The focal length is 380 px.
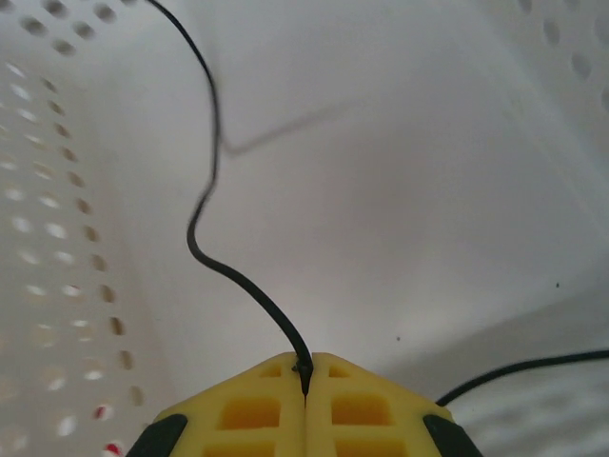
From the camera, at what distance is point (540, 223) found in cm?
12.9

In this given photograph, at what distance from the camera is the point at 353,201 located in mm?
152

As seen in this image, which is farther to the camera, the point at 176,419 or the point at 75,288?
the point at 75,288

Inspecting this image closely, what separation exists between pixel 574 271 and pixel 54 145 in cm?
22.2

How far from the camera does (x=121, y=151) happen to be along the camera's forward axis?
0.194 meters

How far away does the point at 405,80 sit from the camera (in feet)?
0.500

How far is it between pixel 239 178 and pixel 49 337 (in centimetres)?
9.5

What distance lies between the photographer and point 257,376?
0.256ft

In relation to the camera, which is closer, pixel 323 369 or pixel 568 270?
pixel 323 369

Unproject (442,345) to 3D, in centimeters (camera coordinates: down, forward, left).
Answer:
(4.0, 13.3, -4.9)

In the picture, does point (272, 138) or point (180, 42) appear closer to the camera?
point (272, 138)

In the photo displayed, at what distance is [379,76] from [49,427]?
173 mm

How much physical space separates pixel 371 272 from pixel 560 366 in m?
0.069

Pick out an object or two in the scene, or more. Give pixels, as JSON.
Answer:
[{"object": "black cable", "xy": [193, 245]}]

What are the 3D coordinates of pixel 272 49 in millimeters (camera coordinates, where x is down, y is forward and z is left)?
(-86, 175, 15)

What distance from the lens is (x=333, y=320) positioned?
14.7cm

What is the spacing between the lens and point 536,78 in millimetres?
133

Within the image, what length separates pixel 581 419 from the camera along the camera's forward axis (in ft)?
0.383
